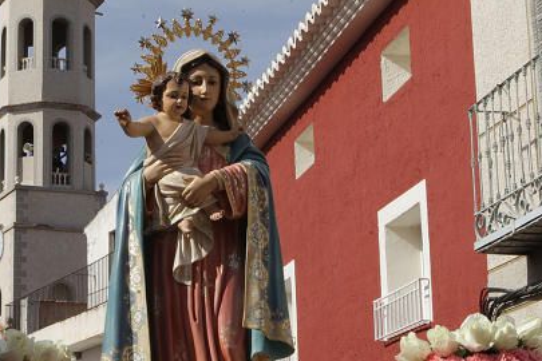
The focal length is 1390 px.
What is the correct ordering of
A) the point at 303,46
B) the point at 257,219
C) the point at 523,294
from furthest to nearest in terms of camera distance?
the point at 303,46, the point at 523,294, the point at 257,219

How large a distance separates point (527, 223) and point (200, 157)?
3.49m

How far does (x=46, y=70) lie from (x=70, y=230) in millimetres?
4698

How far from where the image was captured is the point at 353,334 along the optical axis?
12798 mm

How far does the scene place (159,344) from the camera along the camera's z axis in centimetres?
551

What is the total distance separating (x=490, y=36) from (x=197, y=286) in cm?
528

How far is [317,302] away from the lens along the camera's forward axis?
1391cm

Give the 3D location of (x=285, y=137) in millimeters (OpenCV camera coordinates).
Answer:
(159, -482, 15481)

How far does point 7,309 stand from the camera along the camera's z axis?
39.0 metres

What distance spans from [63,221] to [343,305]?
27.1 m

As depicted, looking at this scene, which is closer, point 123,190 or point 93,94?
point 123,190

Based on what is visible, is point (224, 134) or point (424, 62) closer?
point (224, 134)

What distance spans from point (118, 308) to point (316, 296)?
8.55 metres

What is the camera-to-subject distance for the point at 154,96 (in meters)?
6.01

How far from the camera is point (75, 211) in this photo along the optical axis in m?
39.9

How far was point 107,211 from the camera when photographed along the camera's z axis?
26.3 metres

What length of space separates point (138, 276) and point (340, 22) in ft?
25.0

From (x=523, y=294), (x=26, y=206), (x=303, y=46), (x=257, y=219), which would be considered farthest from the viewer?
(x=26, y=206)

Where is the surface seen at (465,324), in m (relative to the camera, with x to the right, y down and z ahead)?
(0.62, 0.46, 4.53)

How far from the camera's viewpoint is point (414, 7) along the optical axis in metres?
11.7

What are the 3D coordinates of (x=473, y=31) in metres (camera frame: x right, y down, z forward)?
(1.50, -1.11, 10.55)

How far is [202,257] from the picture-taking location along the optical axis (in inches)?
218

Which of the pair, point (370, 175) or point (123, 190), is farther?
point (370, 175)
